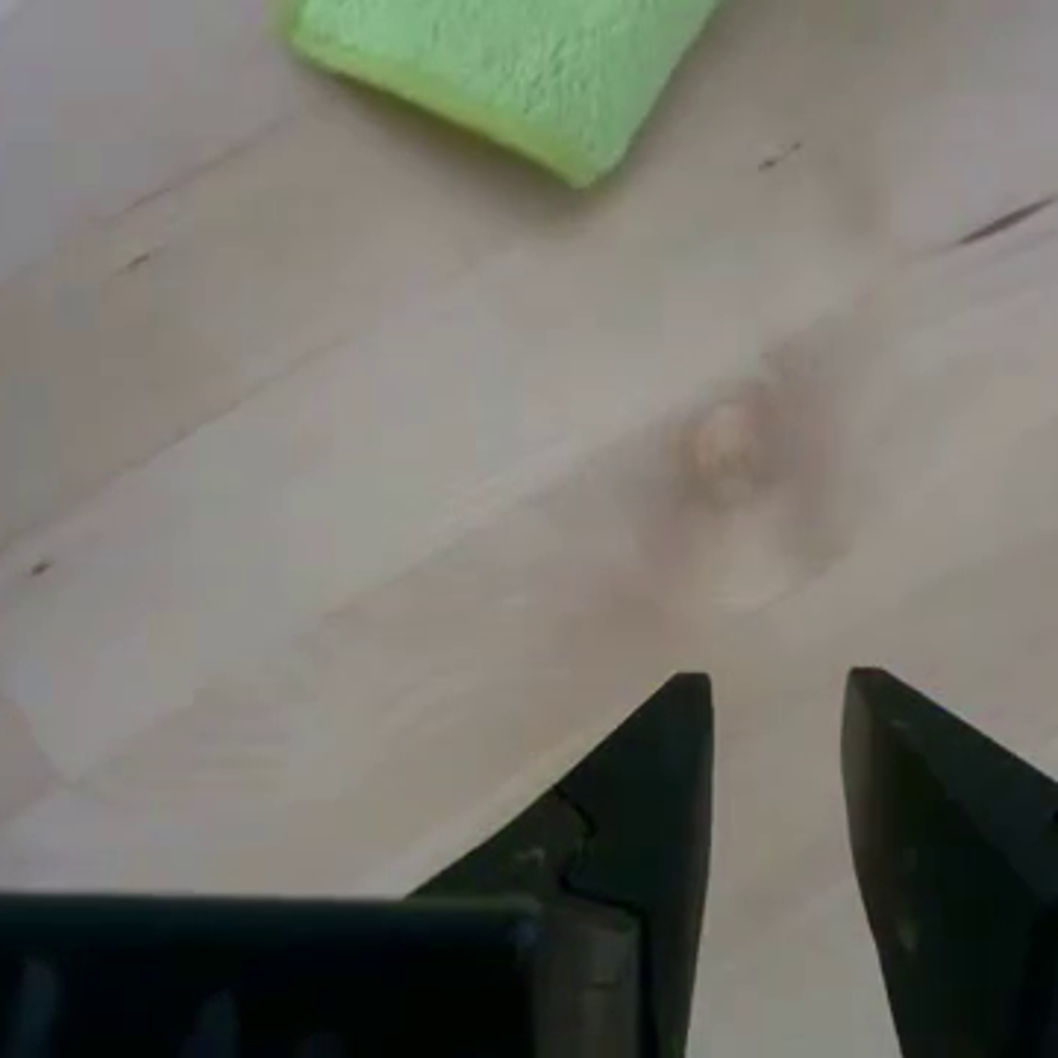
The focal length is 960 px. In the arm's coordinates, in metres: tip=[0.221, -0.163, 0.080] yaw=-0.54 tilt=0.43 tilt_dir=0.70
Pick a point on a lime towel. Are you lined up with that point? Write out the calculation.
Lime towel: pixel (506, 60)
Going straight down, the gripper lands at: (664, 657)
Error right in the image ≈ -0.032 m
Error up in the image ≈ 0.121 m
Image right, in the arm's axes = (cos(yaw), sin(yaw)) = (cos(-0.54), sin(-0.54)) = (0.858, -0.514)
Image up, in the arm's axes = (-sin(yaw), cos(yaw)) = (0.514, 0.858)
Move = error right × image right + error up × image up = -0.032 × (0.858, -0.514) + 0.121 × (0.514, 0.858) = (0.035, 0.120) m
Target = tip + move = (0.221, -0.163) + (0.035, 0.120) = (0.256, -0.043) m
Length of the move = √(0.035² + 0.120²) = 0.125 m
Lined up (within 0.02 m)? 0.125 ≥ 0.02, so no
